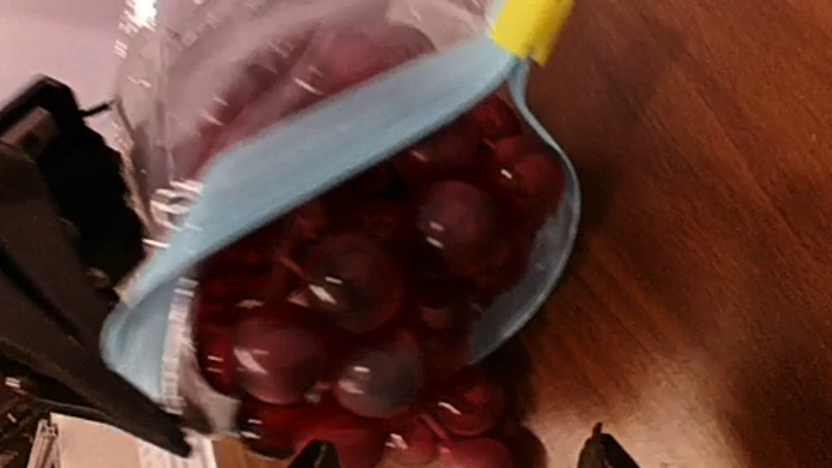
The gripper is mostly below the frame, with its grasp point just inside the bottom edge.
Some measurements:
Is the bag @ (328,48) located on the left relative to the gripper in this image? yep
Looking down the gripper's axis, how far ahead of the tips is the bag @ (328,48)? approx. 51 mm
